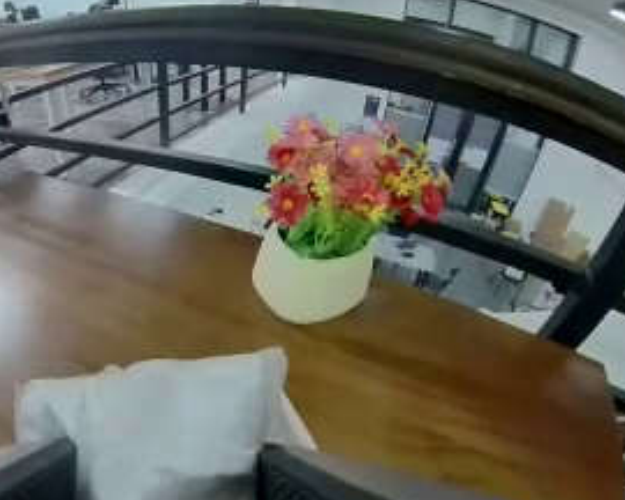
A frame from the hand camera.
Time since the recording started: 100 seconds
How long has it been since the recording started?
100 seconds
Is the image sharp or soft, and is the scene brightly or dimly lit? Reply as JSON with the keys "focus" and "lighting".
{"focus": "soft", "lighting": "bright"}
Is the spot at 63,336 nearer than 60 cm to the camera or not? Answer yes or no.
yes
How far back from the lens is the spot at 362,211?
28.1 cm
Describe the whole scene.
A glossy brown wooden tabletop holds a pale pot of colorful flowers, set beside a dark railing. A crumpled white item, like cloth or a soft bag, is near the gripper at the bottom. Beyond the railing is a bright indoor space with pale floors, chairs and tables, some of them on a lower level.
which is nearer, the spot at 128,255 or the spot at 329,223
the spot at 329,223
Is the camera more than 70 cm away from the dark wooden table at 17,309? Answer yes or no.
no
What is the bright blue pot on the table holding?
The pot is off-white, and it holds flowers.
